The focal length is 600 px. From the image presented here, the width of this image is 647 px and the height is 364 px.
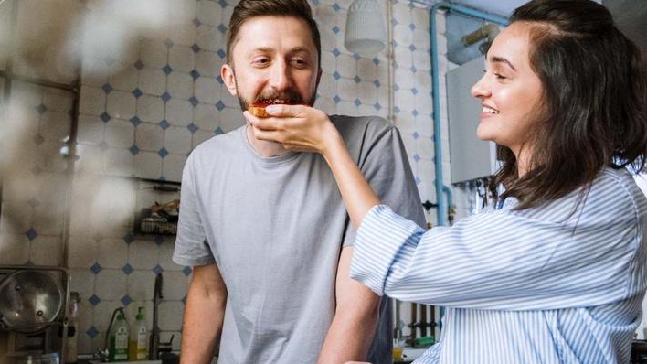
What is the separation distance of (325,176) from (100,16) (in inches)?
103

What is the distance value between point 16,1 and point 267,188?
252 cm

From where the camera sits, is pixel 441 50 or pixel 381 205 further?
pixel 441 50

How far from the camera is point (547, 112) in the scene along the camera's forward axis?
1.07 m

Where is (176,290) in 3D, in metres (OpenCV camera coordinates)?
(-0.84, 0.62, 3.41)

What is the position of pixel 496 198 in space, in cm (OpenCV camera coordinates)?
(35, 3, 124)

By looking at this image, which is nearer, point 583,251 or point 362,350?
point 583,251

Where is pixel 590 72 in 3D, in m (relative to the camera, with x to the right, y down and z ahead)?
(0.46, -0.19, 1.06)

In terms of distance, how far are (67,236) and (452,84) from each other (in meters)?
3.00

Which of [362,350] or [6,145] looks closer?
[362,350]

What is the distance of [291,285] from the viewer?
1.27 metres

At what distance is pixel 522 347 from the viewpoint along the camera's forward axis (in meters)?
0.96

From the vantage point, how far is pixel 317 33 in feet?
4.68

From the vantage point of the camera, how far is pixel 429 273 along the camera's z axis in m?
1.00

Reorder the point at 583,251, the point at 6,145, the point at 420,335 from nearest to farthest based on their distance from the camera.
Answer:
the point at 583,251
the point at 6,145
the point at 420,335

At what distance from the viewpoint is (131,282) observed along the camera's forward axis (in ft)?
10.8

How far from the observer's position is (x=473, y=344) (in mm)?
1020

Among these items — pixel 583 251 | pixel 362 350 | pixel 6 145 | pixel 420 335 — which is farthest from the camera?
pixel 420 335

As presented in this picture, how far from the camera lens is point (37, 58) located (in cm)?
319

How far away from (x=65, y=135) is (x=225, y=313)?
217 centimetres

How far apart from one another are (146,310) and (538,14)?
2759 mm

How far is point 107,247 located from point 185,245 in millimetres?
1940

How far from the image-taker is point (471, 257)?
3.19 feet
